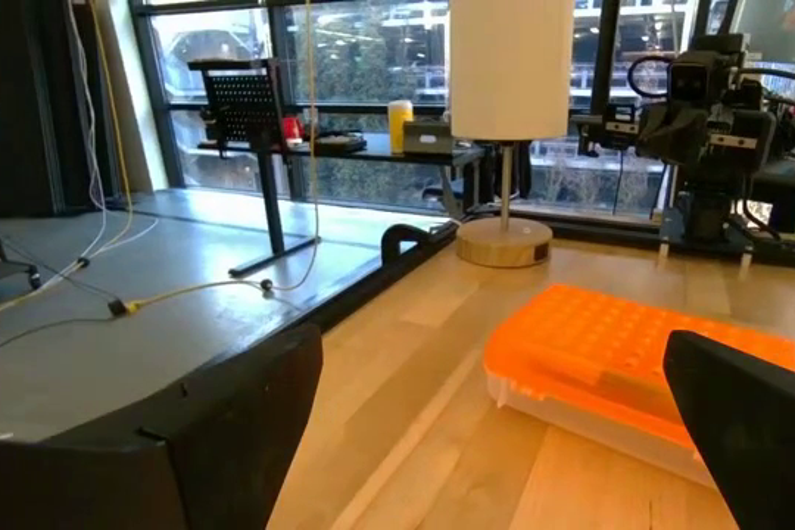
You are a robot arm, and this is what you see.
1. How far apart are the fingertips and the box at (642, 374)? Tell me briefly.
roughly 24.0 cm
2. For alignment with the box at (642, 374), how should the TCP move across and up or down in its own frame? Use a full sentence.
It's 11.4 cm to the right and 11.7 cm down in the gripper's frame.
